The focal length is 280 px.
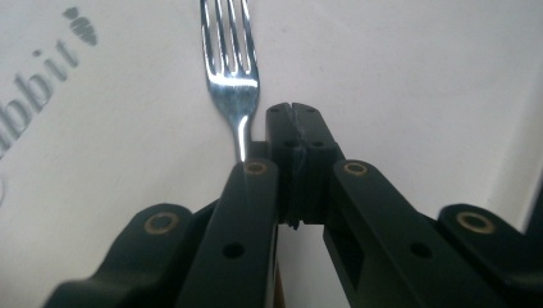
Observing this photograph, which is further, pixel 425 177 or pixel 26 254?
pixel 425 177

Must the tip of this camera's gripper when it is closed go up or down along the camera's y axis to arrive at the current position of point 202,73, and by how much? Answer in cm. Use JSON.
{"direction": "up", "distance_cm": 3.2}

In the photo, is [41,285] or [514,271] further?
[41,285]

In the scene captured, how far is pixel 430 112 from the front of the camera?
14.3 centimetres

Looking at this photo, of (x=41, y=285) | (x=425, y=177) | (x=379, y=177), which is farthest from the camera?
(x=425, y=177)

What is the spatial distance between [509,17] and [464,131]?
7.8 cm

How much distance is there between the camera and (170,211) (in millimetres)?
67

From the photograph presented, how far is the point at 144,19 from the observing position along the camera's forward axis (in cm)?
12.6

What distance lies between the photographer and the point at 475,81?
15.0 centimetres

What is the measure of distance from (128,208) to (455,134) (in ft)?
0.527

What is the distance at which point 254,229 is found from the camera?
5.9 cm

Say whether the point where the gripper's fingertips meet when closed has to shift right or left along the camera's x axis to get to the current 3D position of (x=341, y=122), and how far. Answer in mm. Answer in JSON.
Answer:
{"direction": "right", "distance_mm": 29}

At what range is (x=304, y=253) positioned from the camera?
0.123 meters

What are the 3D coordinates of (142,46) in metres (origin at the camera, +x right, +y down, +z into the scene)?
(-0.058, -0.049, 0.125)

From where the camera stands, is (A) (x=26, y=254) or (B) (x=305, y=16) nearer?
(A) (x=26, y=254)

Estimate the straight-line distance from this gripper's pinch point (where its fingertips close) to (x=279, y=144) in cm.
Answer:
2.1

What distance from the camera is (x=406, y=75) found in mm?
143

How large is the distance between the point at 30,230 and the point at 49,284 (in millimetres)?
23

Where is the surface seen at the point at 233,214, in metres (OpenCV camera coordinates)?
(-0.009, 0.014, 0.063)

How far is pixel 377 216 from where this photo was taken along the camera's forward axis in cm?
6.3

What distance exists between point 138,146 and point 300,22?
3.79 inches

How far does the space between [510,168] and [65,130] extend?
0.214 metres

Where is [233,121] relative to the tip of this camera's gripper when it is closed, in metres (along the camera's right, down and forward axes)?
(-0.022, -0.010, 0.018)

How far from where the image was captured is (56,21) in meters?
0.123

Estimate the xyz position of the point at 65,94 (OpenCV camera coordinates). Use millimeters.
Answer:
(-89, -26, 120)

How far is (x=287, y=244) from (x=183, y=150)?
6.1 centimetres

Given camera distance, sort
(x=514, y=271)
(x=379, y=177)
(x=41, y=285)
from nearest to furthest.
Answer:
(x=514, y=271) < (x=379, y=177) < (x=41, y=285)
